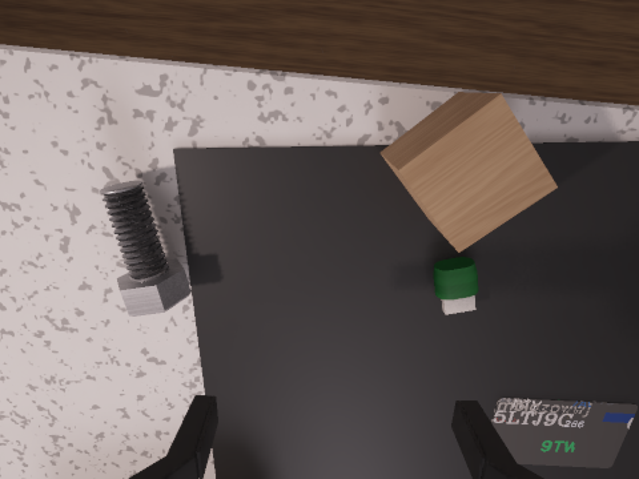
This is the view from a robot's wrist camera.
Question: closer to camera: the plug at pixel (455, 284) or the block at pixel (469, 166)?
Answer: the block

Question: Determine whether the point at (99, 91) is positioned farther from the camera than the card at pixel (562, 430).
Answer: no

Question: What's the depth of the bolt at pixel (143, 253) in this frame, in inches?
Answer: 7.4 in

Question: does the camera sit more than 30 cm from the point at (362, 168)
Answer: no

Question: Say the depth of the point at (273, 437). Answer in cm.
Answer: 26.0 cm

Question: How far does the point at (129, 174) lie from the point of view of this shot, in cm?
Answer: 19.9 cm

